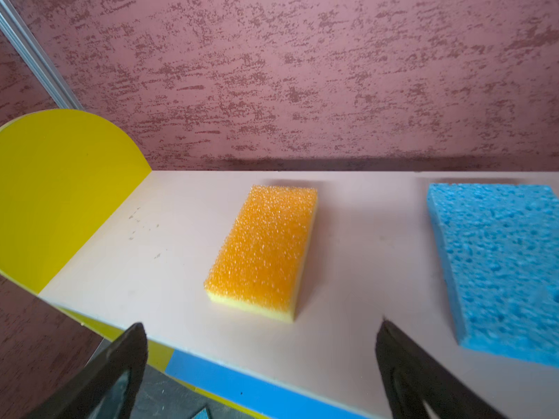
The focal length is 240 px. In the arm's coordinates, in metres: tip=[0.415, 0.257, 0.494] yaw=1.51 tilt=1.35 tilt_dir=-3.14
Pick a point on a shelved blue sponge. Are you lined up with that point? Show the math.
Shelved blue sponge: at (514, 265)
Where the gripper would land if lowered vertically: (289, 396)
Gap right in the image ≈ 0.147 m
Gap up in the image ≈ 0.050 m
Image right, in the arm's axes = (cos(yaw), sin(yaw)) = (cos(1.51), sin(1.51)) = (0.061, 0.998)
Image up, in the arm's axes = (-sin(yaw), cos(yaw)) = (-0.998, 0.061)
Move = gap right · image right + gap up · image up = 0.147 · (0.061, 0.998) + 0.050 · (-0.998, 0.061) = (-0.041, 0.150) m
New position = tip + move = (0.415, 0.257) + (-0.041, 0.150) = (0.374, 0.407) m
Length of the move = √((-0.041)² + 0.150²) = 0.156 m
Lined up (within 0.02 m)? 0.156 ≥ 0.02, so no
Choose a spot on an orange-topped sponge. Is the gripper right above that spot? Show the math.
Orange-topped sponge: at (263, 250)
Where the gripper would land if lowered vertically: (289, 396)
Gap right in the image ≈ -0.008 m
Gap up in the image ≈ 0.086 m
Image right, in the arm's axes = (cos(yaw), sin(yaw)) = (cos(1.51), sin(1.51)) = (0.061, 0.998)
Image up, in the arm's axes = (-sin(yaw), cos(yaw)) = (-0.998, 0.061)
Move = gap right · image right + gap up · image up = -0.008 · (0.061, 0.998) + 0.086 · (-0.998, 0.061) = (-0.086, -0.003) m
New position = tip + move = (0.415, 0.257) + (-0.086, -0.003) = (0.329, 0.254) m
Length of the move = √((-0.086)² + (-0.003)²) = 0.086 m
Lined up (within 0.02 m)? 0.086 ≥ 0.02, so no
